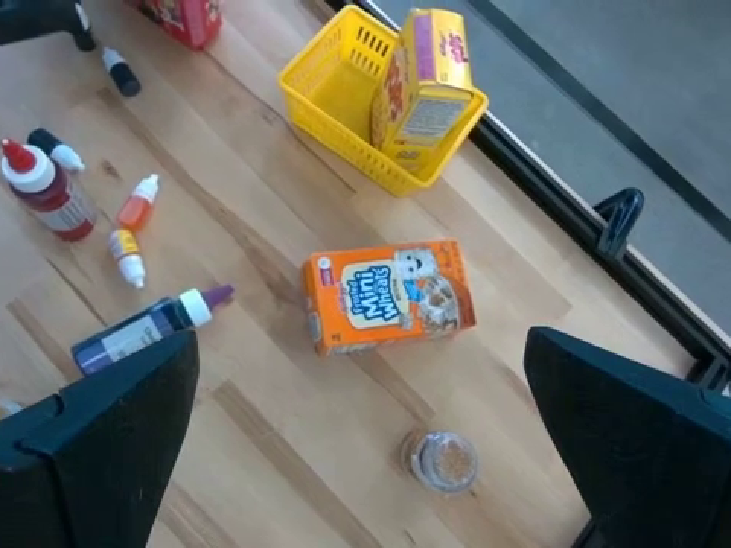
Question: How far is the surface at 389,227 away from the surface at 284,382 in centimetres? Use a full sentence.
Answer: The surface at 284,382 lies at a distance from the surface at 389,227 of about 16.3 cm.

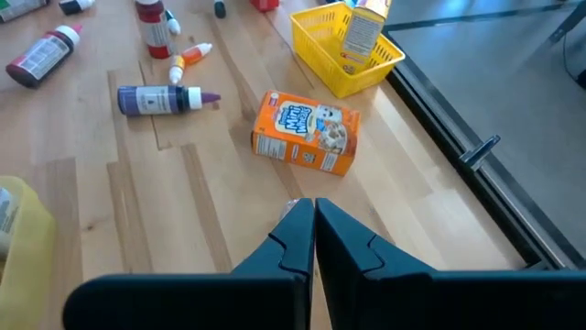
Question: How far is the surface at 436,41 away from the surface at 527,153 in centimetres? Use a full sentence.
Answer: The surface at 527,153 lies at a distance from the surface at 436,41 of about 100.8 cm.

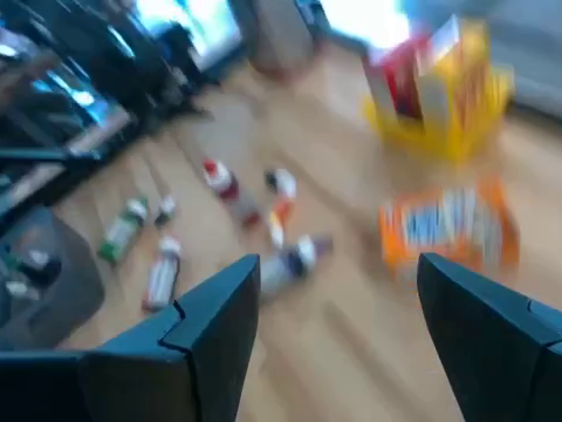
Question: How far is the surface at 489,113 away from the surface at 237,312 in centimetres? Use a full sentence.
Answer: The surface at 237,312 lies at a distance from the surface at 489,113 of about 42.7 cm.

